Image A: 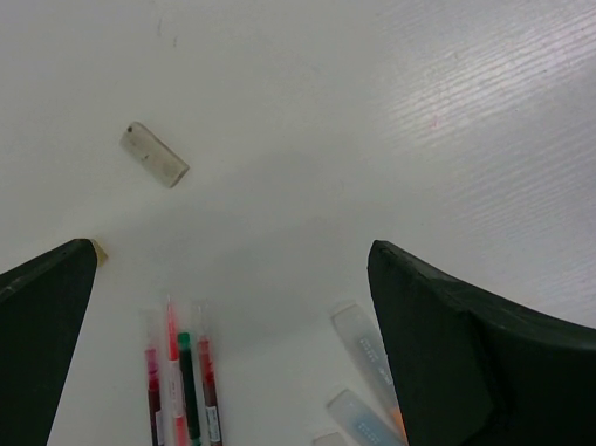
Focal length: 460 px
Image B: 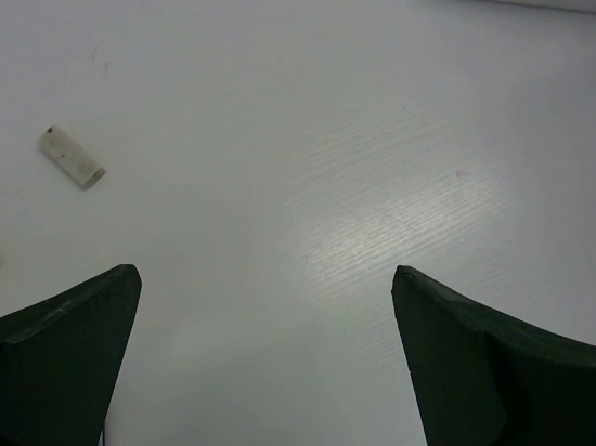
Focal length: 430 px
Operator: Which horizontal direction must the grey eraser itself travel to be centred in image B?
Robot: right
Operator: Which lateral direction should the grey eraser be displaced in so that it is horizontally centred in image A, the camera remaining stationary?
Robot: right
